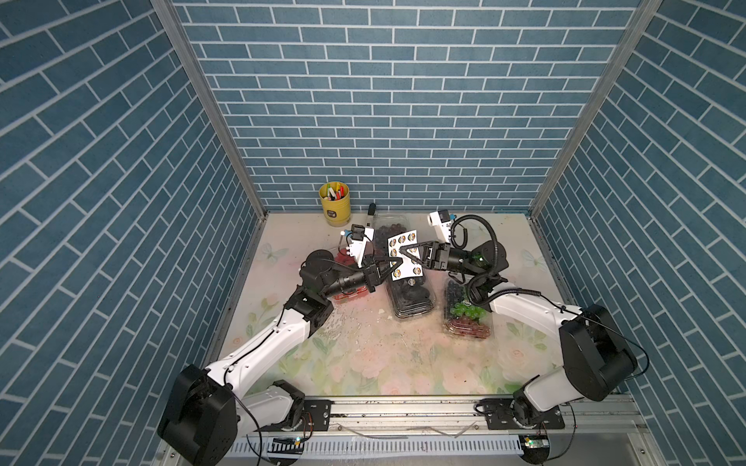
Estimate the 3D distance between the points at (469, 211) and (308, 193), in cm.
70.9
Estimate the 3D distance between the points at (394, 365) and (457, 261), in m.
0.389
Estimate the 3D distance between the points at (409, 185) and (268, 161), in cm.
55.1
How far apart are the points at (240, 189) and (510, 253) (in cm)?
108.0
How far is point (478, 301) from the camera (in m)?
0.656
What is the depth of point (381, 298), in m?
0.972
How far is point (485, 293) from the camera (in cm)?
63.4
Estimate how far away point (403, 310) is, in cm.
84.9
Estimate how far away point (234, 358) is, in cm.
45.4
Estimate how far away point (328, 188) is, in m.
1.124
